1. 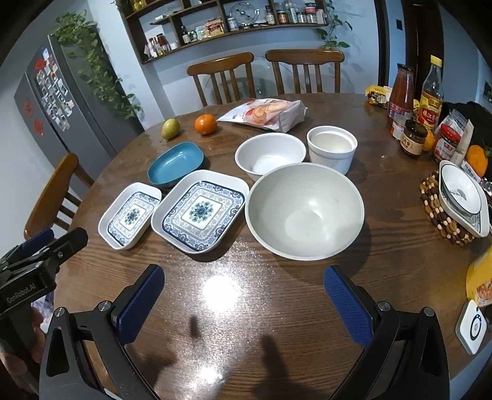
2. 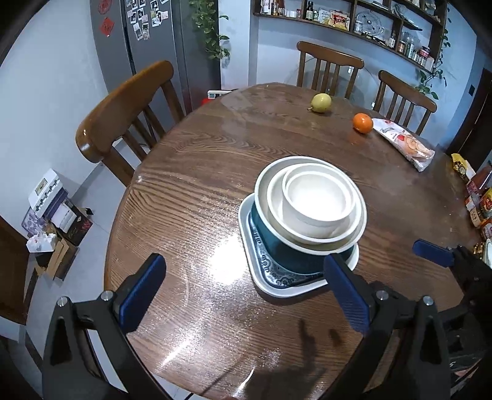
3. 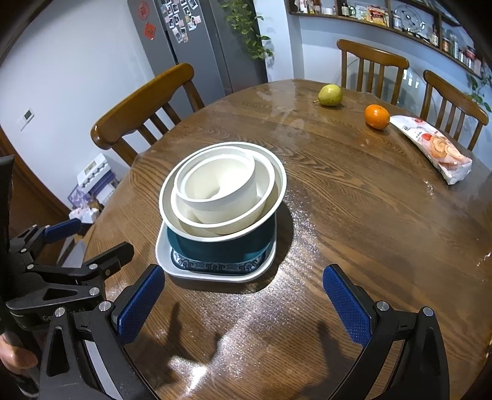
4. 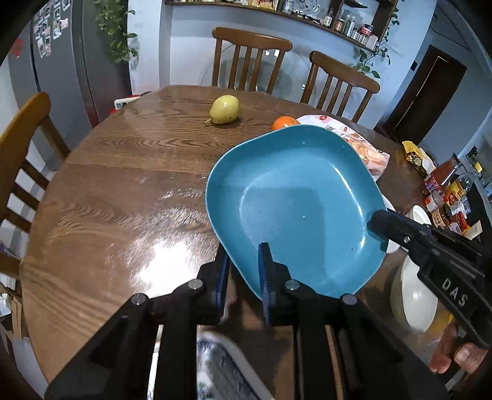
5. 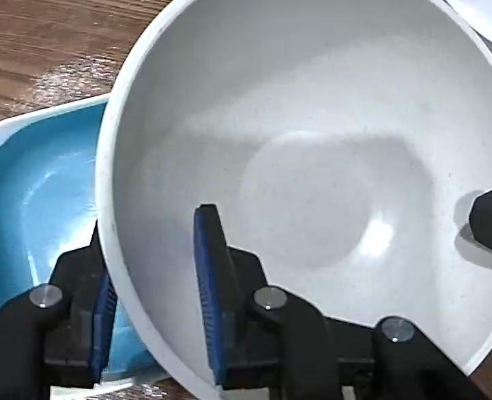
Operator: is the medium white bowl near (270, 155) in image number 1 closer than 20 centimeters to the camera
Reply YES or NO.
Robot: NO
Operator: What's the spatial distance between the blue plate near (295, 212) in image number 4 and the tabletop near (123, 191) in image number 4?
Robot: ~24.4 centimeters
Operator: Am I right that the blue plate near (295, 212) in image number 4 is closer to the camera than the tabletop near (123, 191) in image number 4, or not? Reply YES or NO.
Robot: YES
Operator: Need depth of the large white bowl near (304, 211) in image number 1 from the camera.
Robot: Depth: 26.1 centimeters.
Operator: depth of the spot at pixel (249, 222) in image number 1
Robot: Looks like 21.1 centimeters.
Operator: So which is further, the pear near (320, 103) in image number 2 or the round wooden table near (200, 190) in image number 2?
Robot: I think the pear.
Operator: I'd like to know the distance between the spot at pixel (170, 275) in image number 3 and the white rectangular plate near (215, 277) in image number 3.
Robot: 7.0 centimeters or so.
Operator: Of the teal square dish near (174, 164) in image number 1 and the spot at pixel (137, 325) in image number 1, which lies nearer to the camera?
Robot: The nearer one is the spot at pixel (137, 325) in image number 1.
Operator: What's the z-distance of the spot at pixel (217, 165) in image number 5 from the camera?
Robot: Approximately 14.7 centimeters.
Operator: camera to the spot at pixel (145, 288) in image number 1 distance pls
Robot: Close to 8.3 centimeters.
